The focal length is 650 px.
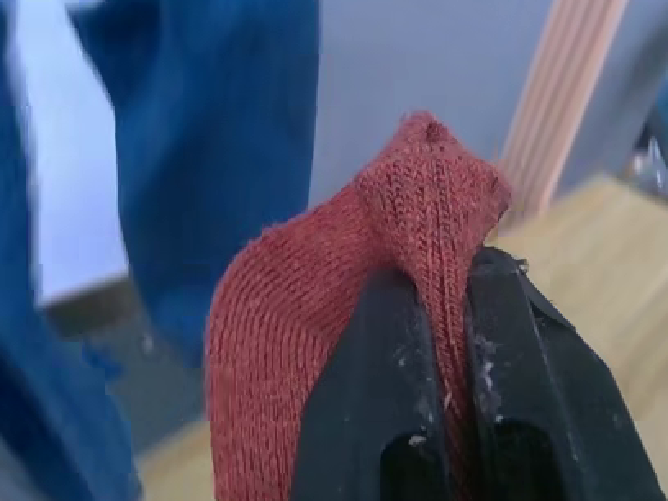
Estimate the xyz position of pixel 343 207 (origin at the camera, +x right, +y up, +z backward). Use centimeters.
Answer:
(0.2, 0.7, -10.8)

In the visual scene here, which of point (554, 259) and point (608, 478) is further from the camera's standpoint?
point (554, 259)

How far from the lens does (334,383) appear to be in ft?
0.233

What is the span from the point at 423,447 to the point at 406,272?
0.101 ft

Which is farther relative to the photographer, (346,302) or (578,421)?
(346,302)

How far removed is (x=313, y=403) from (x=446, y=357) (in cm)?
1.7

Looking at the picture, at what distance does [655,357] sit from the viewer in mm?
355

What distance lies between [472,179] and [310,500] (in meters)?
0.054

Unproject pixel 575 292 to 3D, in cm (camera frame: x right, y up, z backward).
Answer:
(15.1, -2.6, -39.4)

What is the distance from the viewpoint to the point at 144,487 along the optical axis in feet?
0.770

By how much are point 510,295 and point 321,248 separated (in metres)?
0.037

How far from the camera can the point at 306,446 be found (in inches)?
2.62

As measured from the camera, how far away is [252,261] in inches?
4.27

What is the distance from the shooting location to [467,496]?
0.068 m

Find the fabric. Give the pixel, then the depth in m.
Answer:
[274, 339], 0.101 m

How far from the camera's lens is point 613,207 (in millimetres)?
498

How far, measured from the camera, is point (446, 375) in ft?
0.247

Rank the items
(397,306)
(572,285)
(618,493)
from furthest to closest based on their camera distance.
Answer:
(572,285) → (397,306) → (618,493)
